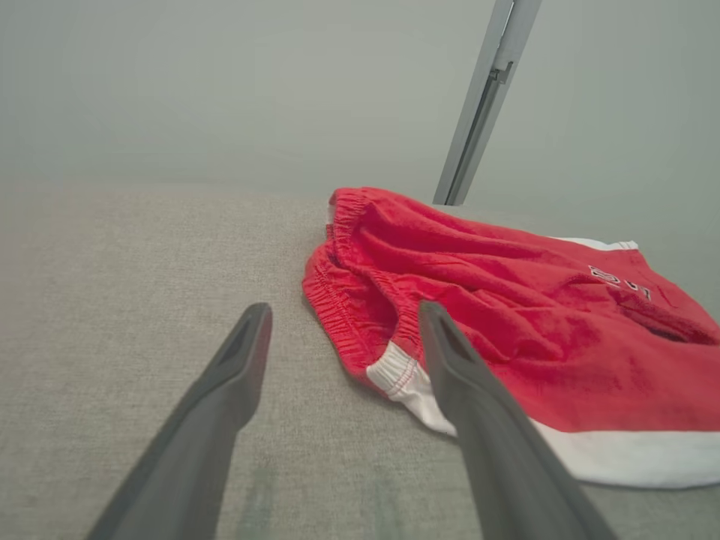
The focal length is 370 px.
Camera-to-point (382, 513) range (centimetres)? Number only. 14.1
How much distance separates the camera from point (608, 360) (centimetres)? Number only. 18.5
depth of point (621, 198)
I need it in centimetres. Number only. 82.1
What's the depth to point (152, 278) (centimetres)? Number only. 22.8
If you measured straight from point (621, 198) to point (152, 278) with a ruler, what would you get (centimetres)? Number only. 93.6
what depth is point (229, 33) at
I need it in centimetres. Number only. 52.6
